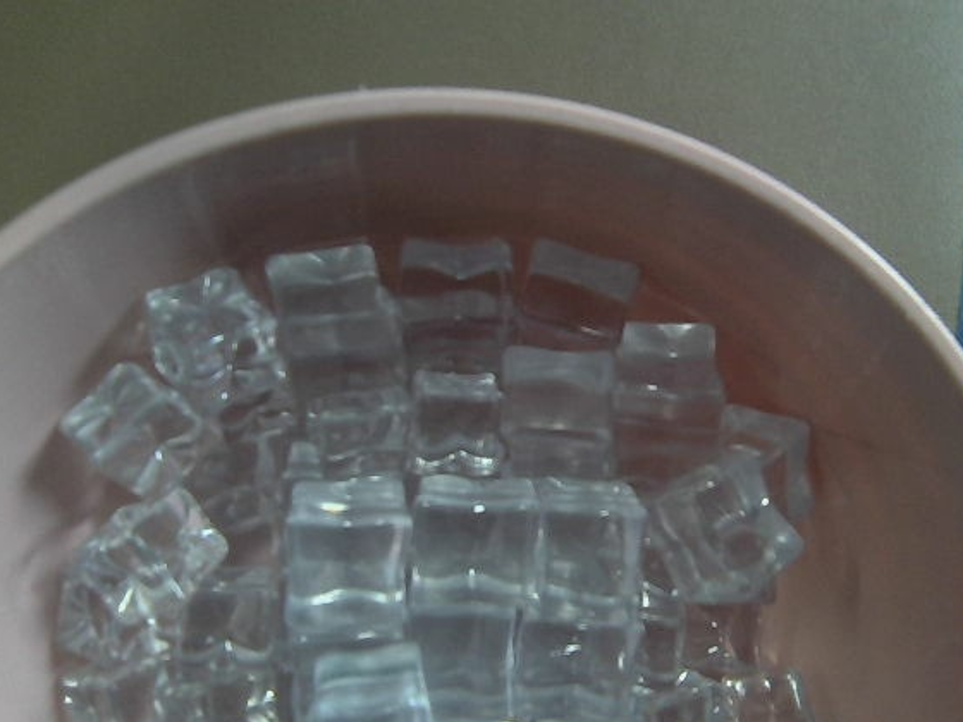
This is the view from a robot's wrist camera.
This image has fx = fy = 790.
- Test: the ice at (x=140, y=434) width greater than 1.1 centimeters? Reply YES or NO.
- YES.
